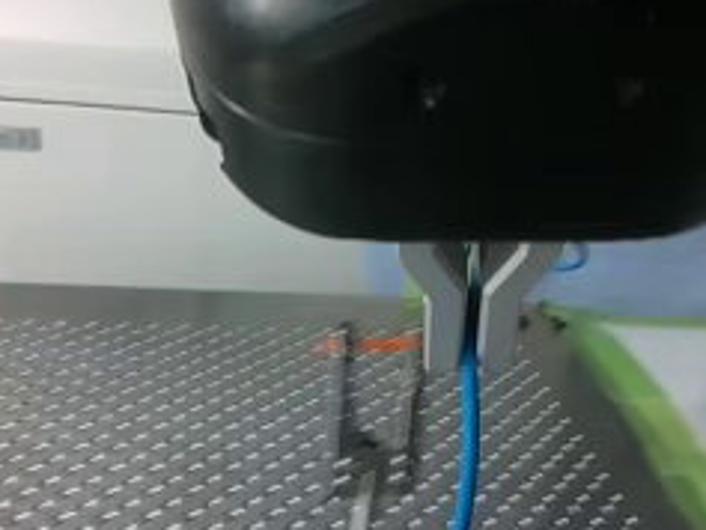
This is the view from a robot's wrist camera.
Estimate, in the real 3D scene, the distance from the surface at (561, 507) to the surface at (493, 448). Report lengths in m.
0.062 m
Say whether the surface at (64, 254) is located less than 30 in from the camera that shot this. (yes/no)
No
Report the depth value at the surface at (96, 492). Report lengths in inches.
17.9 in
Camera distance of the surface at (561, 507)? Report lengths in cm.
47.8 cm
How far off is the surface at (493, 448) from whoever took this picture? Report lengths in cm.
52.7 cm
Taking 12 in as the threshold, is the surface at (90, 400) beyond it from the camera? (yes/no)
Yes
